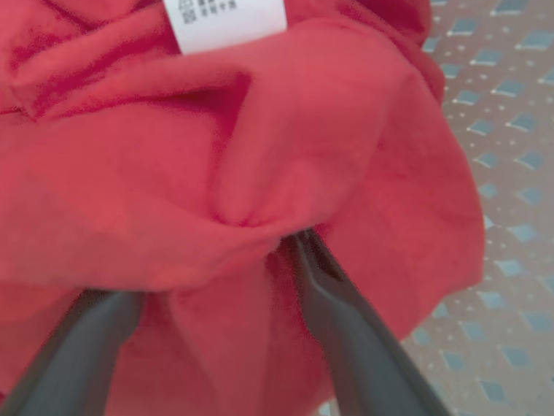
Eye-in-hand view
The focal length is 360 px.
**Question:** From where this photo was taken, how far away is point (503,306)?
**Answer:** About 11.2 cm

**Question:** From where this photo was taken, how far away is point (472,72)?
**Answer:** About 11.4 cm

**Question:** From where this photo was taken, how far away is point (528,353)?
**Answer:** About 10.4 cm

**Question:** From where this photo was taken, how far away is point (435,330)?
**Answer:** About 12.6 cm

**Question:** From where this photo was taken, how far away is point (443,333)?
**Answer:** About 12.4 cm

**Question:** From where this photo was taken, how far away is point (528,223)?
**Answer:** About 11.2 cm

